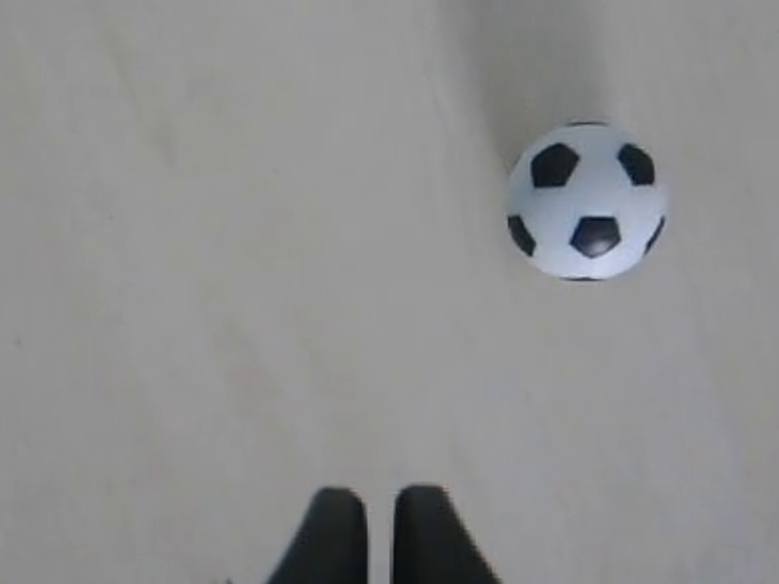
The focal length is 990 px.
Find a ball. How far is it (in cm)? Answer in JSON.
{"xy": [587, 199], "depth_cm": 20.7}
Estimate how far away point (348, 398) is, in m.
0.243
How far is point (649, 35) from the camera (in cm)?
24.0
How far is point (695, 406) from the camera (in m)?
0.242
